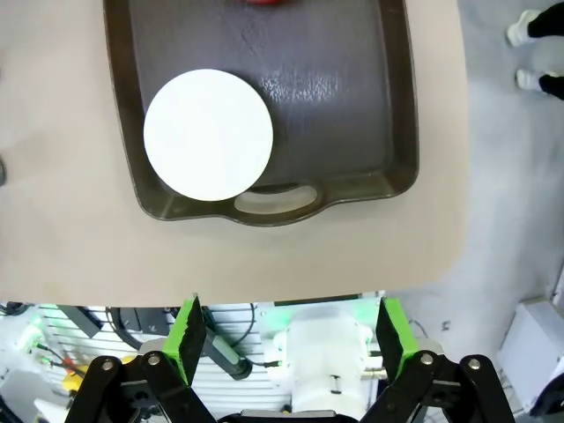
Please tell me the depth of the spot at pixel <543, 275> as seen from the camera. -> About 1419 mm.
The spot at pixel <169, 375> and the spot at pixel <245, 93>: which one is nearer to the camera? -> The spot at pixel <169, 375>.
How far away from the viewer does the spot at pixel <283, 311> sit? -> About 562 mm.
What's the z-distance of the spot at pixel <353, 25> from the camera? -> About 262 mm.
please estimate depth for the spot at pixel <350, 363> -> About 484 mm.
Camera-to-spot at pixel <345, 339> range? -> About 517 mm.
